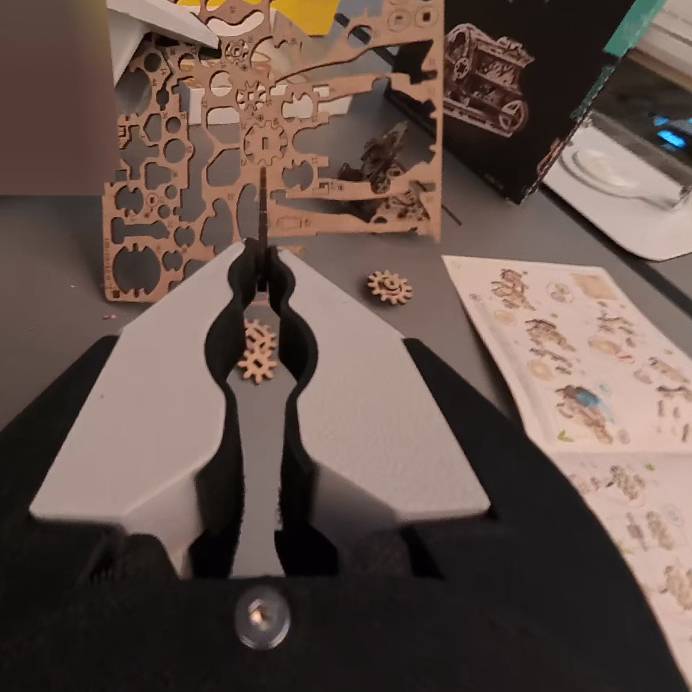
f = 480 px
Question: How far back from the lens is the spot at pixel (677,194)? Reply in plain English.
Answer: The depth of the spot at pixel (677,194) is 52.3 centimeters.

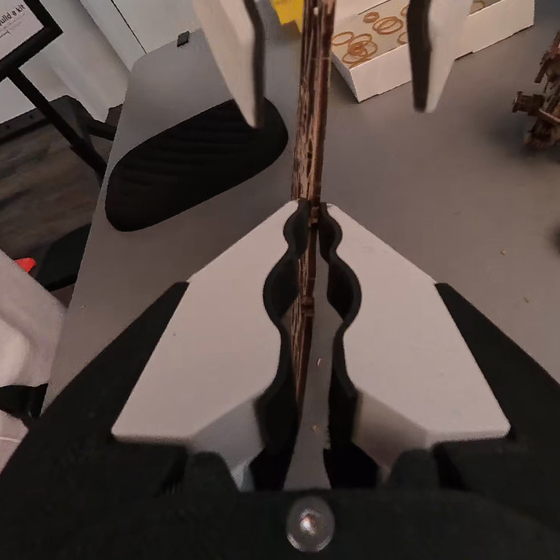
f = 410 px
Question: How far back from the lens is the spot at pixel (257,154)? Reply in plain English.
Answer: The depth of the spot at pixel (257,154) is 35.2 centimeters.

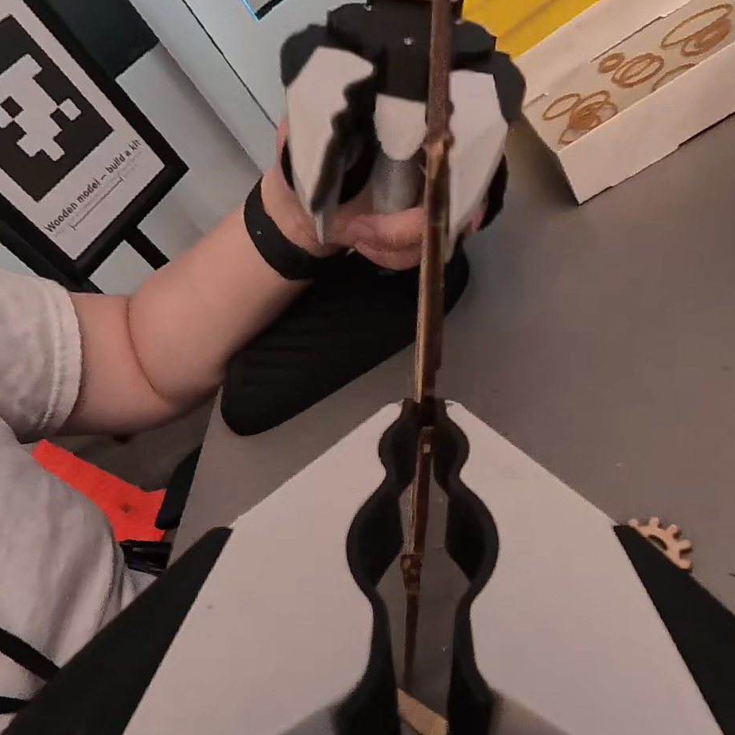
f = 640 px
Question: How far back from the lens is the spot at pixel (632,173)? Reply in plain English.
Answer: The depth of the spot at pixel (632,173) is 35.3 centimeters.

